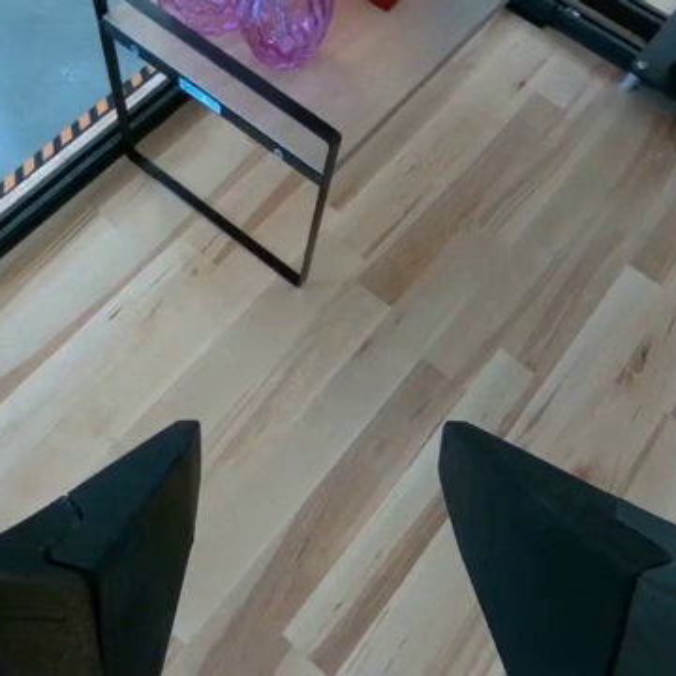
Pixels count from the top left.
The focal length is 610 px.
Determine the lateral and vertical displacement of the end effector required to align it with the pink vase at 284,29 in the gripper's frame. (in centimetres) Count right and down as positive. (-0.5, -11.1)
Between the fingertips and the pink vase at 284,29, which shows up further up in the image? the pink vase at 284,29
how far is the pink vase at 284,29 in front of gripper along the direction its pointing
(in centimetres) 32.6
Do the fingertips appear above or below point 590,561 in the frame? above
